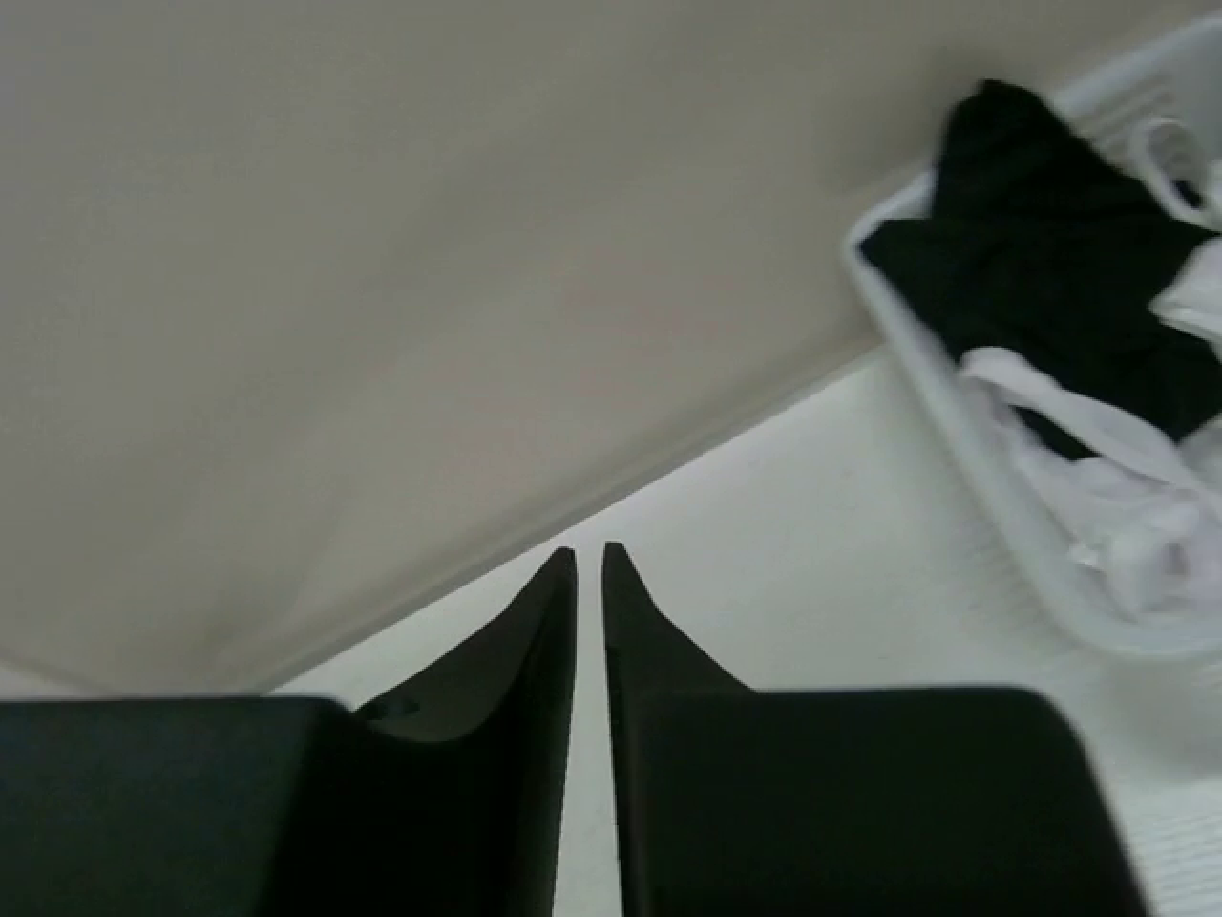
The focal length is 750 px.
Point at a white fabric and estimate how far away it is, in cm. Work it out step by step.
Location: (1142, 520)
Opposite edges: (1054, 514), (1156, 428)
Apparent size = sqrt((1156 - 1054)**2 + (514 - 428)**2) = 133 px
Real size ~ 6.6 cm
Distance from the camera = focal length * real size / apparent size = 750 * 6.6 / 133 = 37.2 cm
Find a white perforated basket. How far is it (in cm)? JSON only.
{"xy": [1173, 75], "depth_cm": 44.5}
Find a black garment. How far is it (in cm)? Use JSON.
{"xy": [1041, 256], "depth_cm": 43.4}
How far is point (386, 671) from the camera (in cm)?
72.3
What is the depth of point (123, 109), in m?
0.429
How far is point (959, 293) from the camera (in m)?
0.438
